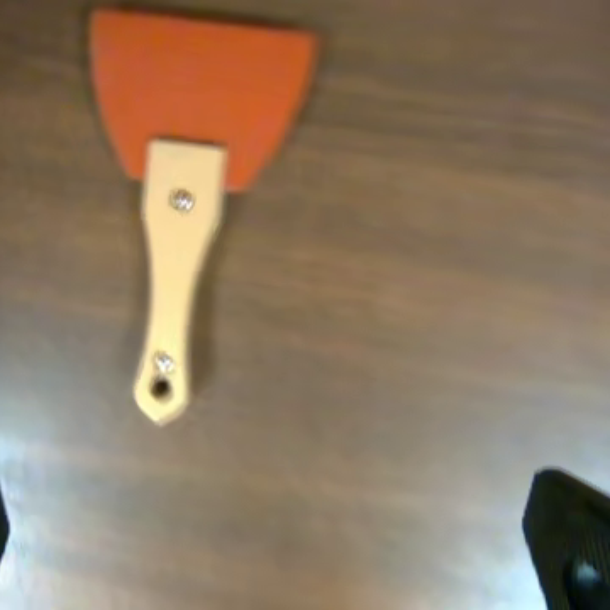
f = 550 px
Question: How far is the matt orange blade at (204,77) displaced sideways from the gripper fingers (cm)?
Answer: 2.8 centimeters left.

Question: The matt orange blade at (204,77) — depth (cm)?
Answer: 24.0 centimeters from the camera.

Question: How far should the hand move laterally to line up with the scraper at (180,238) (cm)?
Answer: 3.9 centimeters left.

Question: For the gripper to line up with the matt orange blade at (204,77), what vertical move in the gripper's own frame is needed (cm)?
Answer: Jog 5.7 centimeters up.

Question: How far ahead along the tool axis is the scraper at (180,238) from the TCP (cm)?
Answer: 16.6 centimeters.

